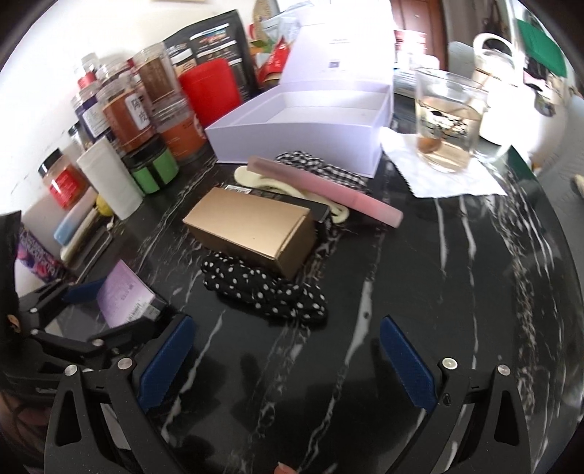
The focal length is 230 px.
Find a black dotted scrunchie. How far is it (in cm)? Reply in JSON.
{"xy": [276, 296], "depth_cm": 13.1}
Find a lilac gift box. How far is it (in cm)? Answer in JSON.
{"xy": [331, 103], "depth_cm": 35.4}
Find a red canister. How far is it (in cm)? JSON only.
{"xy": [210, 84], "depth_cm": 29.2}
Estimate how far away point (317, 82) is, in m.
0.33
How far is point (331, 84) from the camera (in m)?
0.32
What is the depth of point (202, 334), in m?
0.15
